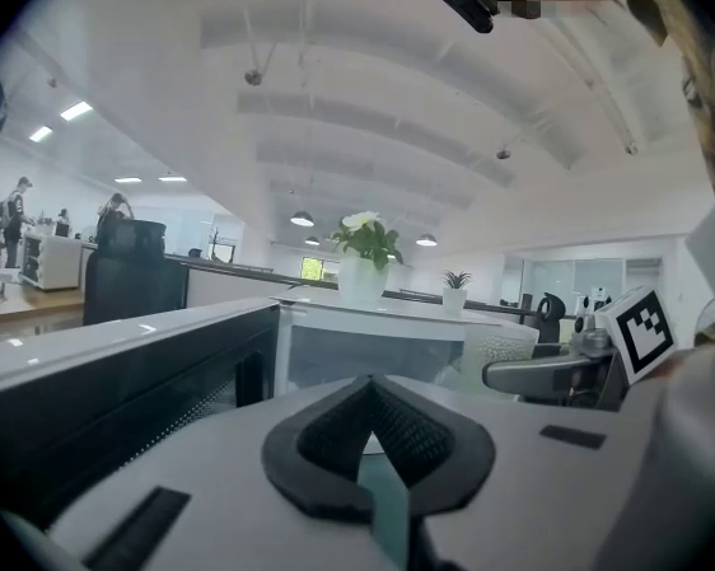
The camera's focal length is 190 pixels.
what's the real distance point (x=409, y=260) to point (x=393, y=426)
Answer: Between point (x=409, y=260) and point (x=393, y=426), the distance is 5.66 m.
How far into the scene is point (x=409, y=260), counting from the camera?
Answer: Point (x=409, y=260) lies at roughly 5.47 m from the camera.
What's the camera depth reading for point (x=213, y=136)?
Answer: From where the picture was taken, point (x=213, y=136) is about 2.11 m away.
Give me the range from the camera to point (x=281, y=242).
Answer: Seen from the camera, point (x=281, y=242) lies at a depth of 5.42 m.
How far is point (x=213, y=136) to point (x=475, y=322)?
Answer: The distance separating point (x=213, y=136) and point (x=475, y=322) is roughly 3.85 m.
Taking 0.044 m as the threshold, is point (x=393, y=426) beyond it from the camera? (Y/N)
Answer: Y.
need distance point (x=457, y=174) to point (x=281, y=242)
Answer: Measured point to point, point (x=457, y=174) and point (x=281, y=242) are 4.85 m apart.
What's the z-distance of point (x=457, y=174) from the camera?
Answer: The distance between the lens and point (x=457, y=174) is 3.12 m.
